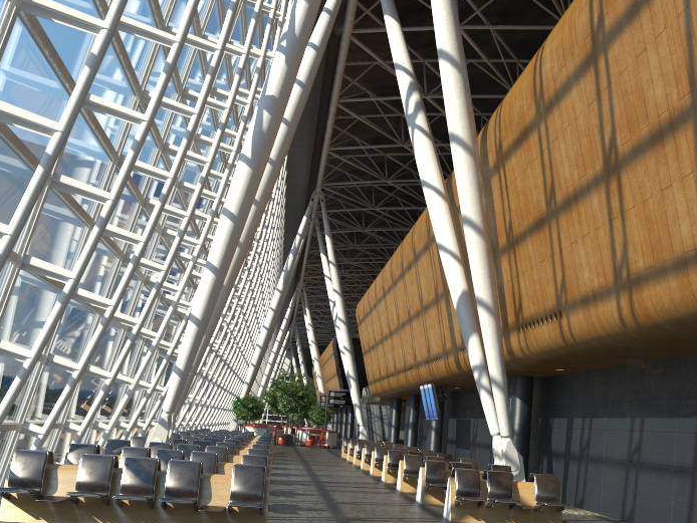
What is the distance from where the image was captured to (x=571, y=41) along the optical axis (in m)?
13.6

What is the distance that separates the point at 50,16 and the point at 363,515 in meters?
8.78

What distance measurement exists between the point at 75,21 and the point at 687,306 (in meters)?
7.75

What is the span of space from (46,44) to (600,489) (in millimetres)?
13382

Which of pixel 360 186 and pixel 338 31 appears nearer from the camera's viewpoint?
pixel 338 31

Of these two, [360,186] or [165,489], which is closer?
[165,489]

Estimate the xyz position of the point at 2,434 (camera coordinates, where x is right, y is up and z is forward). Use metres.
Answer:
(-5.13, -2.55, 12.96)

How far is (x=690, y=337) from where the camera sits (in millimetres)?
12439

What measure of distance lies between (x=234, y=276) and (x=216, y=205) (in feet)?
5.92

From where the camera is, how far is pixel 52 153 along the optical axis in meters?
8.85

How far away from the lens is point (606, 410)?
58.9 feet

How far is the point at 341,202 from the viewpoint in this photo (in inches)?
2500

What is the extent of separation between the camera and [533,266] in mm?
16735

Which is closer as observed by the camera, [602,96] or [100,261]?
[602,96]

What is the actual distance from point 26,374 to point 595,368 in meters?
12.1

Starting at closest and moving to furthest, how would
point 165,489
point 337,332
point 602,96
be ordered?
point 165,489 → point 602,96 → point 337,332

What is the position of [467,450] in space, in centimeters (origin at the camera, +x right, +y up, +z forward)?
(417, -659, 3041)

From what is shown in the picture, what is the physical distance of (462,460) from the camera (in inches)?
804

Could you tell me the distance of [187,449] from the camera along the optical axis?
1679cm

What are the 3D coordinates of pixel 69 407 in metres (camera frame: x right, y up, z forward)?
(-5.16, -2.69, 16.25)

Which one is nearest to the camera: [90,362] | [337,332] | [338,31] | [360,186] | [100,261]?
[100,261]

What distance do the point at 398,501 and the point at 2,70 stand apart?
11.3 meters

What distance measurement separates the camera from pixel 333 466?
97.7ft
